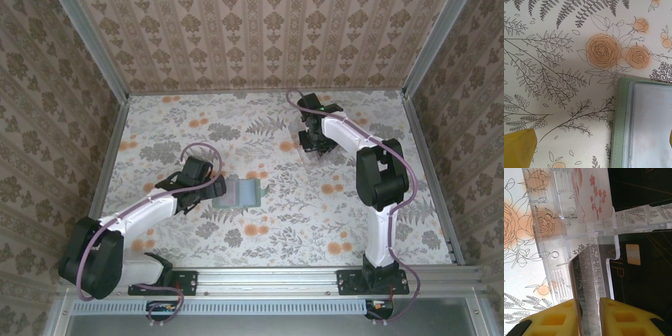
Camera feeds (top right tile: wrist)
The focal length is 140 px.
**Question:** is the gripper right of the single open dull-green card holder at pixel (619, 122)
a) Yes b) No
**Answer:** b

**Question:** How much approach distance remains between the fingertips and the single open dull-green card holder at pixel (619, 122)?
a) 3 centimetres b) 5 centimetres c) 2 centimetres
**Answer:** b

